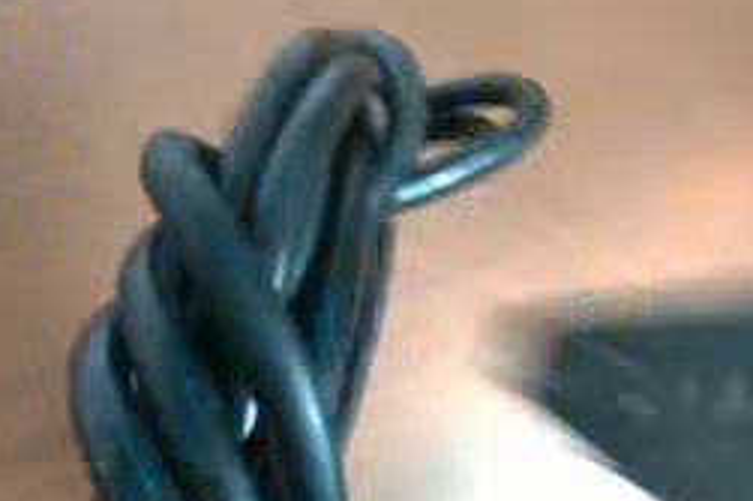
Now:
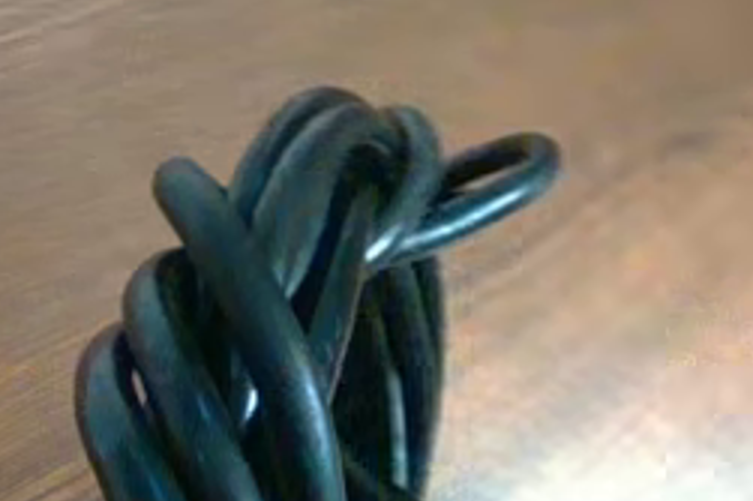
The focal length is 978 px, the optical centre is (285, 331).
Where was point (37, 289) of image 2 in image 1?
[40, 199]
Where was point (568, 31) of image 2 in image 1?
out of view
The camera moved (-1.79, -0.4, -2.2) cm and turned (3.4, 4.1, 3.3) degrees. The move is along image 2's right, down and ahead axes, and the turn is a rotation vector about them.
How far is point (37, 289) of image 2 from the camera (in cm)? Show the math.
In image 1: (40, 199)
Lens distortion: small
Corrected for the turn = (40, 199) rotated by (-3.4, -4.1, -3.3) degrees = (-40, 272)
Shift in x = -40 - 37 = -77 px
Pixels from centre = -40 - 285 = -325 px
Depth = (focal length * move right - pixels from centre * move ahead) / shift = (978 * (-1.79) - (-325) * (-2.2)) / (-77) = (-1750.62 - 715) / (-77) = -2465.62 / (-77) = 32.0 cm
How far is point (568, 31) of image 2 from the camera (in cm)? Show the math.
In image 1: out of view, so can't triangulate
Depth by eye ~ 47.4 cm
